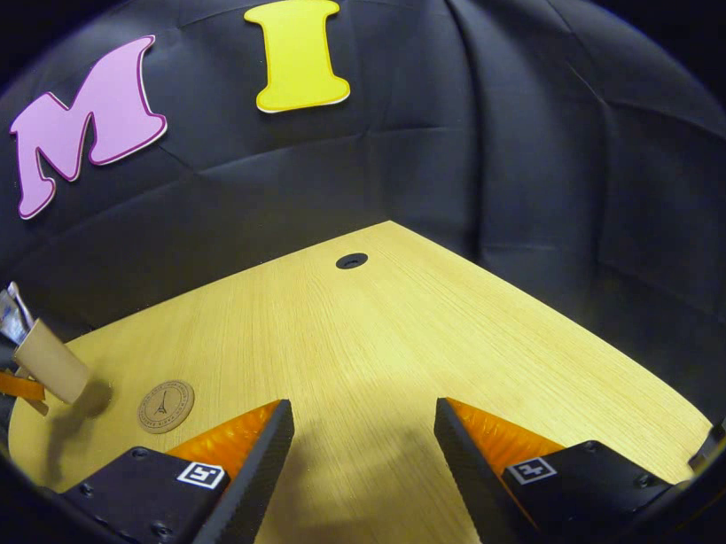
How far does the camera sit from the coaster at (x=165, y=405)?
A: 224 millimeters
B: 129 millimeters
Answer:
A
The spot at (x=486, y=362) vs the yellow wooden desk at (x=402, y=335), which is nearer the lens?
A: the spot at (x=486, y=362)
B: the yellow wooden desk at (x=402, y=335)
Answer:
A
How far are the spot at (x=191, y=234) and the yellow wooden desk at (x=402, y=335) from each other?
A: 422 millimeters
B: 871 millimeters
C: 204 millimeters
Answer:
A
Who is nearer to the camera, the spot at (x=235, y=441) or the spot at (x=191, y=234)?
A: the spot at (x=191, y=234)
B: the spot at (x=235, y=441)
Answer:
B
The spot at (x=462, y=415) or the spot at (x=532, y=301): which one is farther away from the camera?
A: the spot at (x=532, y=301)
B: the spot at (x=462, y=415)
Answer:
A
Q: distance between the spot at (x=421, y=278) and the spot at (x=213, y=254)?
A: 101 millimeters
B: 51 millimeters
C: 198 millimeters
D: 388 millimeters
Answer:
D
What depth does the camera see the spot at (x=421, y=278) at?
A: 594 millimeters
B: 377 millimeters
C: 239 millimeters
D: 936 millimeters
Answer:
B
